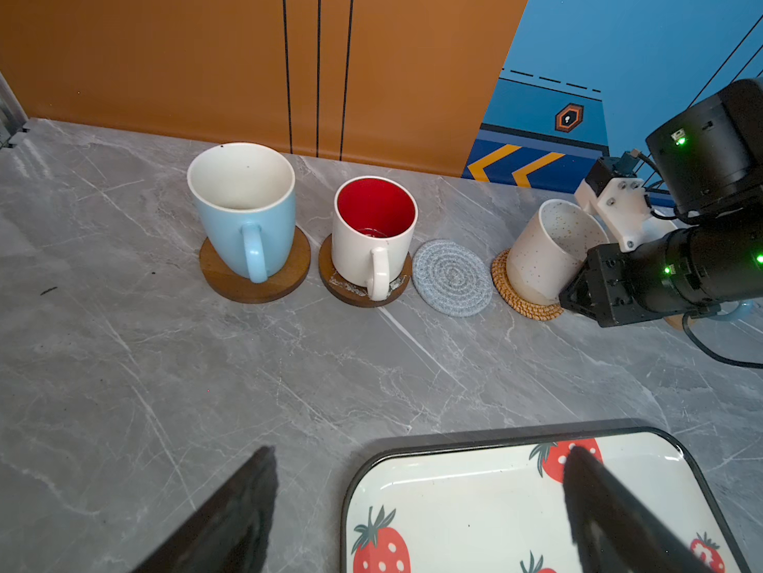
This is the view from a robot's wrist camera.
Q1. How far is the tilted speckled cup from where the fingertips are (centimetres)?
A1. about 31.9 centimetres

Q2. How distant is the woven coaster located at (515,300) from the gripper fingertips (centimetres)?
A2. about 36.5 centimetres

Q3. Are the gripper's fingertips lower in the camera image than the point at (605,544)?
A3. no

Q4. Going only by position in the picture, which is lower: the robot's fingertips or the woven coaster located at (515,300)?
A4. the robot's fingertips

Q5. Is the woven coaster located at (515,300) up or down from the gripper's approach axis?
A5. down

